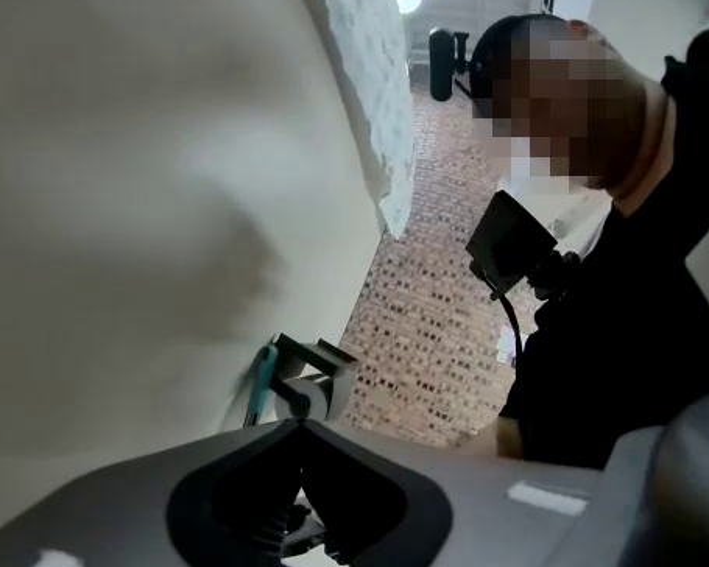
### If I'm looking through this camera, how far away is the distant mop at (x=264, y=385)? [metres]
0.299

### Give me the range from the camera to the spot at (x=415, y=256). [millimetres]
2376

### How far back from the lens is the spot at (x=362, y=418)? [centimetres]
207.6

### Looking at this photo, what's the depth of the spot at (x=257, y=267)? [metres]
0.250

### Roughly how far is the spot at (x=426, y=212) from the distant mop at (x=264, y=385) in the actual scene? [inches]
98.5

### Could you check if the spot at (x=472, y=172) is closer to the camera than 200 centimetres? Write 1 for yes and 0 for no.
0

